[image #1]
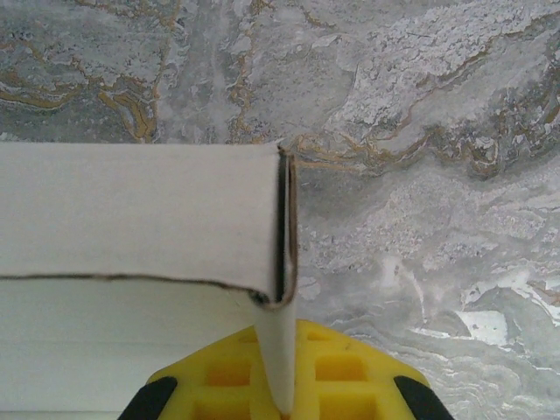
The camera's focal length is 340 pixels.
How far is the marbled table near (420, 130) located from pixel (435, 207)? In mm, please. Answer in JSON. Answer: {"answer_mm": 43}
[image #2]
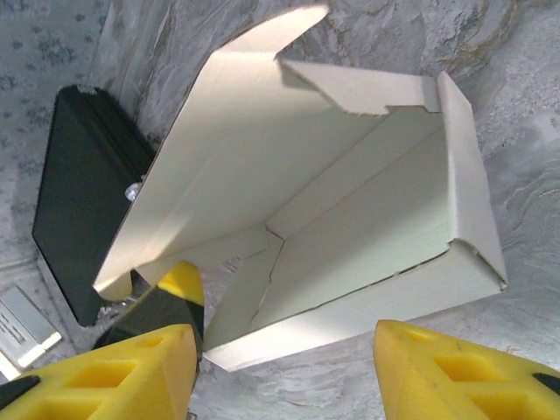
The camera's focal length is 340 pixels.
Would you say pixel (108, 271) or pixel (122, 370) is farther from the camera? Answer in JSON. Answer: {"answer": "pixel (108, 271)"}
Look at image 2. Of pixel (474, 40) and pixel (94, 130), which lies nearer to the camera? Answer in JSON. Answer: {"answer": "pixel (474, 40)"}
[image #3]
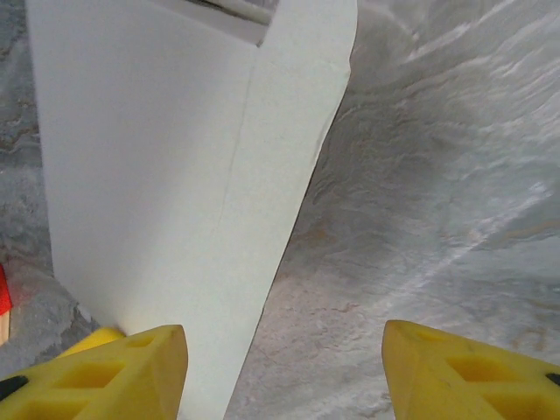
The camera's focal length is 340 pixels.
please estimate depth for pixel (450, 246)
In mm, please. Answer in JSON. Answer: {"answer_mm": 160}
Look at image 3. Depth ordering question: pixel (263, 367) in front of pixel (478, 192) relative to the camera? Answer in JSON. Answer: {"answer": false}
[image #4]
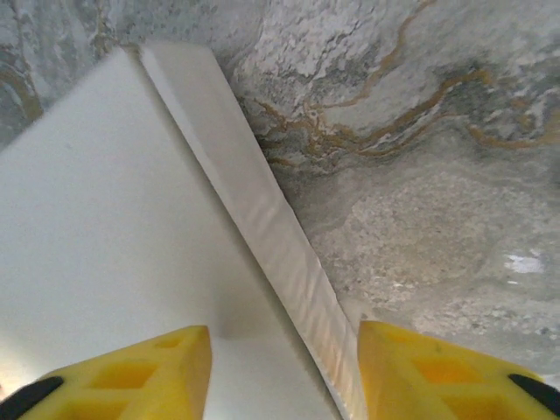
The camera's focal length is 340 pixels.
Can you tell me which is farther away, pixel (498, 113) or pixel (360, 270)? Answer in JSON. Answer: {"answer": "pixel (360, 270)"}
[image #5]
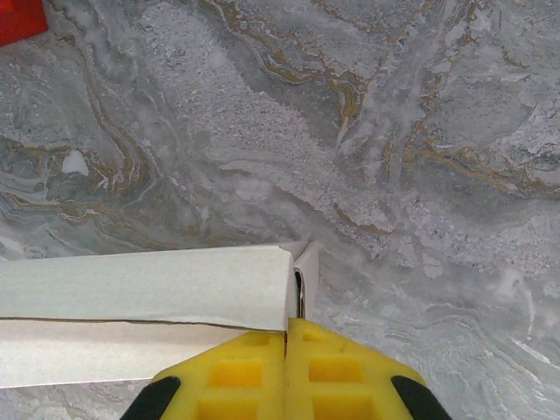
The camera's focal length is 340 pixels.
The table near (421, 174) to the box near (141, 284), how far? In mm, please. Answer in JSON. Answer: {"answer_mm": 180}
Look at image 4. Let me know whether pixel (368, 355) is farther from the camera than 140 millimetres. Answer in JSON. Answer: {"answer": false}
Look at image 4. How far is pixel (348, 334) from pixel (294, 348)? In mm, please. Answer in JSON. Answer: {"answer_mm": 26}
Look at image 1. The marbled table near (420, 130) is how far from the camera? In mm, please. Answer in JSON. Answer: {"answer_mm": 186}
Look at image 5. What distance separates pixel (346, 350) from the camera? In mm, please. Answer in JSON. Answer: {"answer_mm": 74}
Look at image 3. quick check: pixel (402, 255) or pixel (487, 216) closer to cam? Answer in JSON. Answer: {"answer": "pixel (487, 216)"}
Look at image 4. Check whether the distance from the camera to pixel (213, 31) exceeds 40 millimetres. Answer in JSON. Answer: {"answer": true}
